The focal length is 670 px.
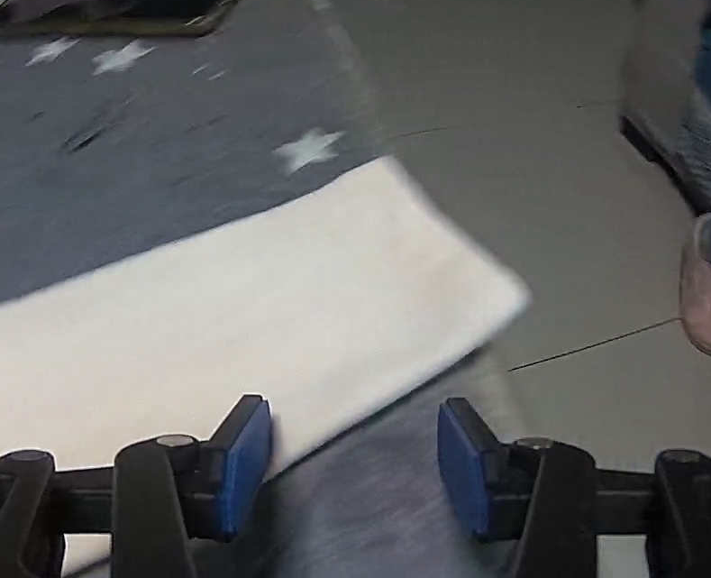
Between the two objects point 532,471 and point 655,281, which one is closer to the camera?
point 532,471

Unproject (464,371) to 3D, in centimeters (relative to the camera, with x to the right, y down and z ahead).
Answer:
(3.0, 2.3, 18.4)

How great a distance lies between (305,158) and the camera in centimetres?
25.2

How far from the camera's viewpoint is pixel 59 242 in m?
0.226

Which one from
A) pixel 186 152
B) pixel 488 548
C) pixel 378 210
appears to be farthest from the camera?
pixel 186 152

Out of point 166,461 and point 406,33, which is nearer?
point 166,461

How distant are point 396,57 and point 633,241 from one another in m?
0.772

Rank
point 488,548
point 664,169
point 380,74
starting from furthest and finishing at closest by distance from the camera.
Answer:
1. point 380,74
2. point 664,169
3. point 488,548

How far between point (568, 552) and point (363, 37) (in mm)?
1732

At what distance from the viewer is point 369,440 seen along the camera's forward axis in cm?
17.3

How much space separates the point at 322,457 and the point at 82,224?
0.425 ft

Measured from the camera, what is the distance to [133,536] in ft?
0.229

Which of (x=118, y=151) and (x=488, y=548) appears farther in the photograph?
(x=118, y=151)

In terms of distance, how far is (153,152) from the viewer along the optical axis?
0.851 feet

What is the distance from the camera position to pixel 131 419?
162mm

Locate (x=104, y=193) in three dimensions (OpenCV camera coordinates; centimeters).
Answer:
(-9.6, -3.6, 24.3)

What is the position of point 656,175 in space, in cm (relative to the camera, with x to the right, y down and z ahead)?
(61.7, -22.6, 126.1)

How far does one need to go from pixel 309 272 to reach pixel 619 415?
2.761ft

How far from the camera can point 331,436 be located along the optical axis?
0.556 feet

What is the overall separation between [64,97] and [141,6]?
0.082 metres

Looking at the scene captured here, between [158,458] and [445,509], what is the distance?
9.0 cm

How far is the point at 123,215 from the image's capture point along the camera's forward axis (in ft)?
0.769

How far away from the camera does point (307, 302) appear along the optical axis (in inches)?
7.40
